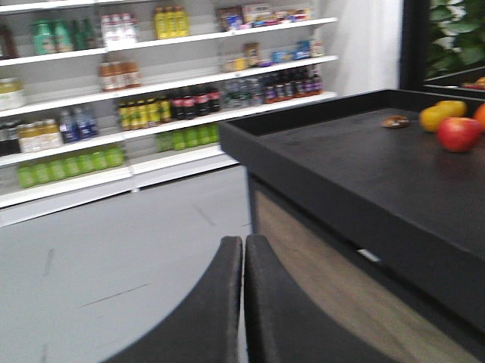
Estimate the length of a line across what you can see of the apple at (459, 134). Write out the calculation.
True size ≈ 8.5 cm
Opposite edges: (459, 117), (459, 152)
Size in the image = 152 - 117 = 35 px
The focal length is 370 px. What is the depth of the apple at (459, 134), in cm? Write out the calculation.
Depth = focal length * true size / size in the image = 370 * 8.5 / 35 = 89.9 cm
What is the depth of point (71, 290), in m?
1.71
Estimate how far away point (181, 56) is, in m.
2.96
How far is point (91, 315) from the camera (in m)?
1.53
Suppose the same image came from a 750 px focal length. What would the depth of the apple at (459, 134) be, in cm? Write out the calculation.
Depth = focal length * true size / size in the image = 750 * 8.5 / 35 = 182.1 cm
